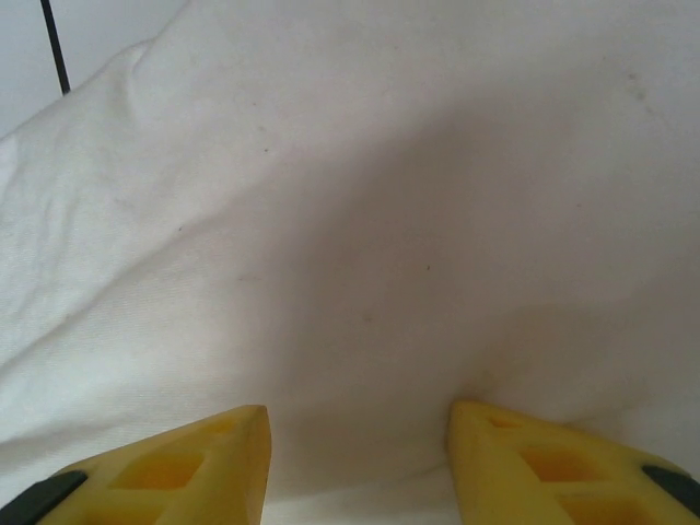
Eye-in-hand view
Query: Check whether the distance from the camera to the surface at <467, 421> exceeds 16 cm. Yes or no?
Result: no
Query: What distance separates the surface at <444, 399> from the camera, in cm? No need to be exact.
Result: 10 cm
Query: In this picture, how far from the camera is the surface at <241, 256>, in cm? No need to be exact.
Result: 12 cm
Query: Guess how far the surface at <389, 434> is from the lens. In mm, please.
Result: 100 mm
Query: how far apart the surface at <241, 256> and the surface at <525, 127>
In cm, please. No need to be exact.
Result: 8 cm
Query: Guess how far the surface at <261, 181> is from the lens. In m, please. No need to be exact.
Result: 0.11 m
